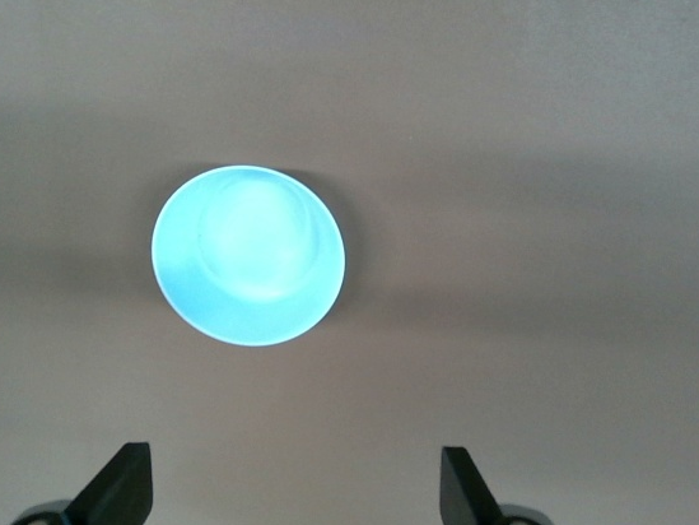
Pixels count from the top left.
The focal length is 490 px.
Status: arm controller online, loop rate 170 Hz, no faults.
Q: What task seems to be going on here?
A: The gripper may be getting ready to pick up the bowl, though it isn't touching it yet.
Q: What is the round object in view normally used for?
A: It looks like a bowl, which is normally used for holding food or small items.
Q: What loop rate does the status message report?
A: The reported loop rate is 170 Hz.
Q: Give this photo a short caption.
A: Light blue bowl on a grey surface
Q: Which would the camera see as farther away: the point at 578,221 or the point at 372,3?
A: The point at 578,221.
Q: Estimate the camera's range to the blue bowl near 248,254.
A: ~0.343 m.
